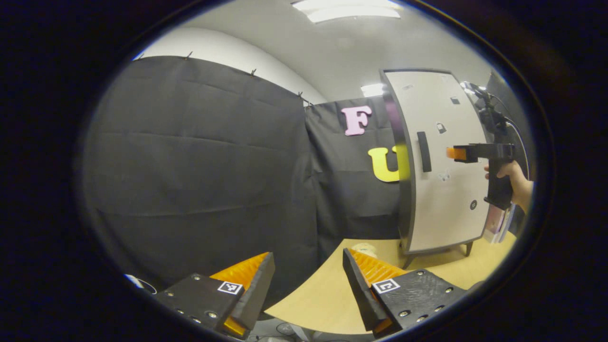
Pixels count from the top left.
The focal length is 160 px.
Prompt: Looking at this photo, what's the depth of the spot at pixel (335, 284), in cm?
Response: 41.8 centimeters

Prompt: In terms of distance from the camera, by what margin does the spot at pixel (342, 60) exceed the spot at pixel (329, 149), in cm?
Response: 61.0 centimeters

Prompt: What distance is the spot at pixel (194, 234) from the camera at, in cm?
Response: 49.8 centimeters

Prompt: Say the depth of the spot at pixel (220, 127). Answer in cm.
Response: 71.4 centimeters

